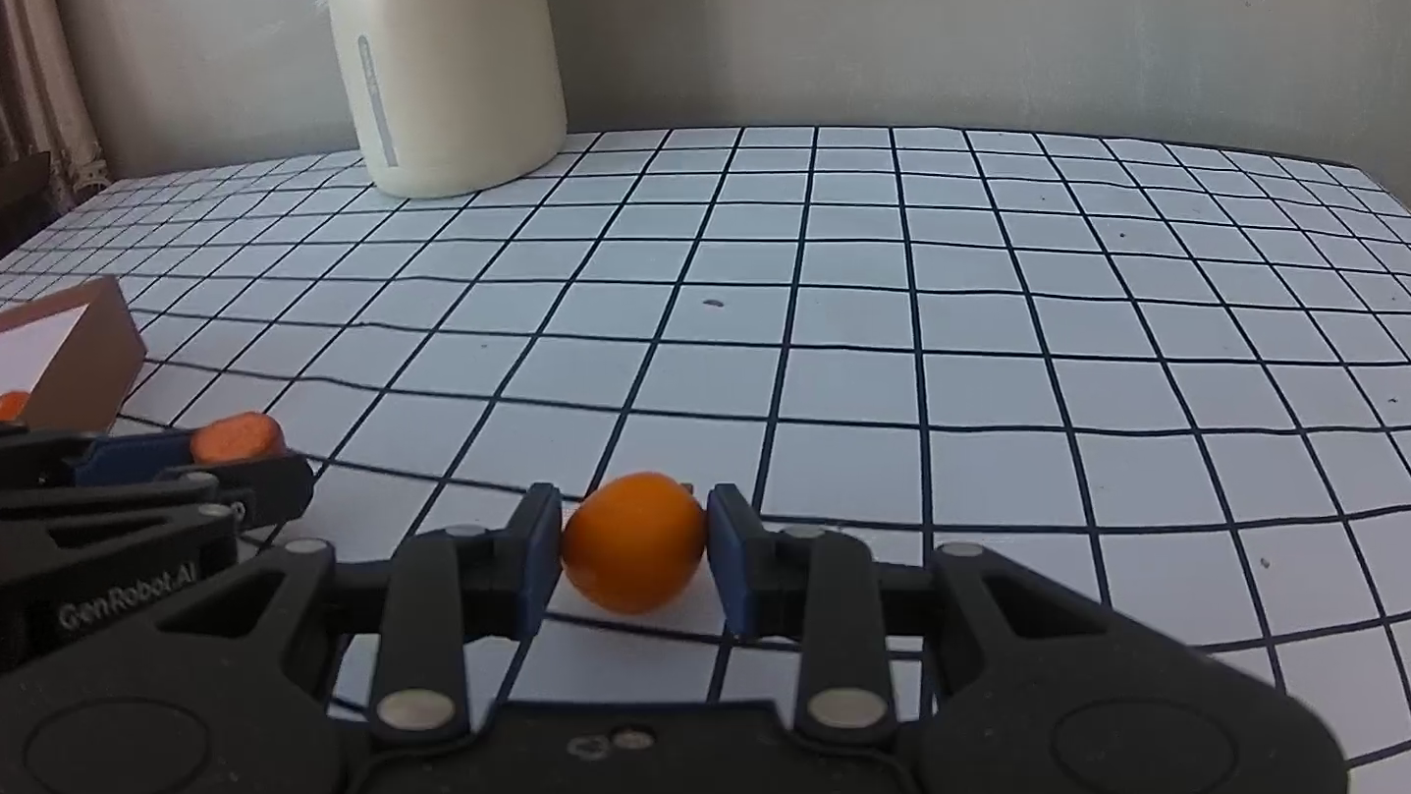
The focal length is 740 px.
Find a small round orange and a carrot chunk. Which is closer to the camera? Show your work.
Small round orange: at (635, 542), depth ≈ 13.4 cm
Carrot chunk: at (236, 437), depth ≈ 18.4 cm
Compare the depths: 13.4 < 18.4
Closer: small round orange
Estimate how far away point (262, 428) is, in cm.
19.0
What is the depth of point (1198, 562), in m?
0.146
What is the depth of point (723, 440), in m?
0.222
